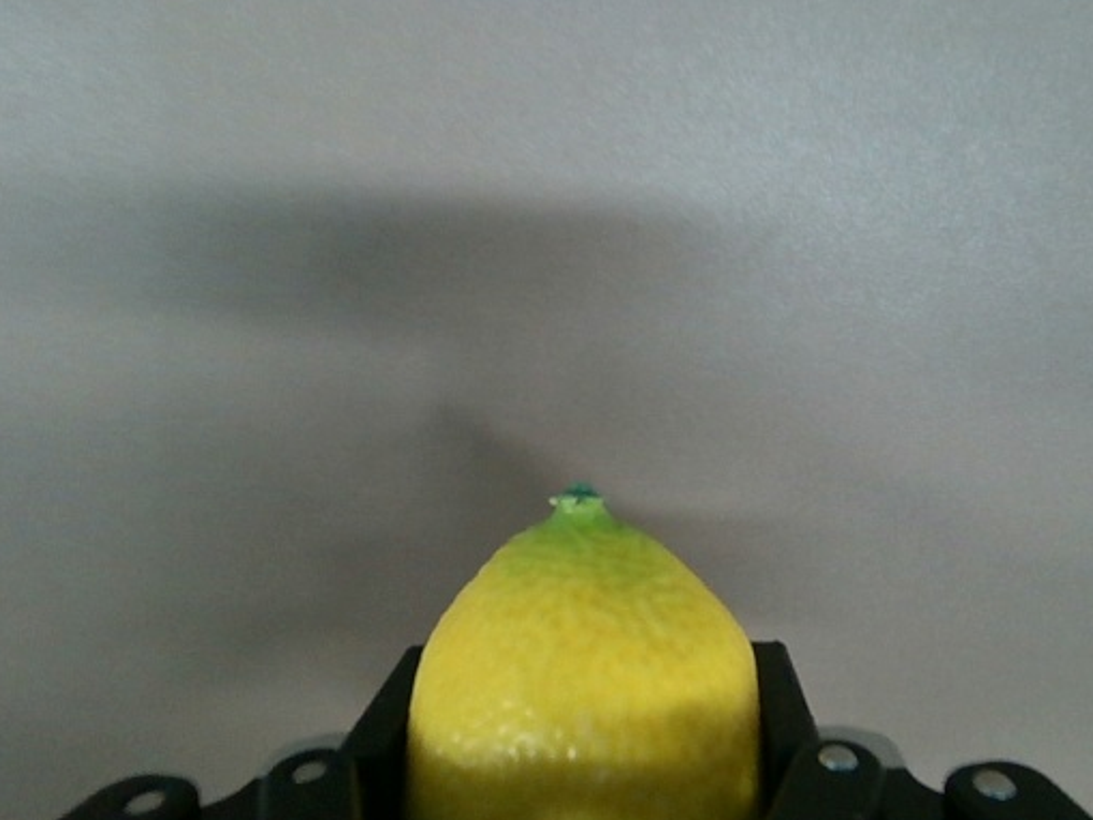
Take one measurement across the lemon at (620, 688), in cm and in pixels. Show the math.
Physical size ≈ 5.3 cm
Endpoints: (415, 683), (757, 692)
Size in the image = √((757 - 415)² + (692 - 683)²) = 342 px
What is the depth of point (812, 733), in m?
0.123
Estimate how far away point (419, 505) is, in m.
0.213
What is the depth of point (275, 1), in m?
0.190
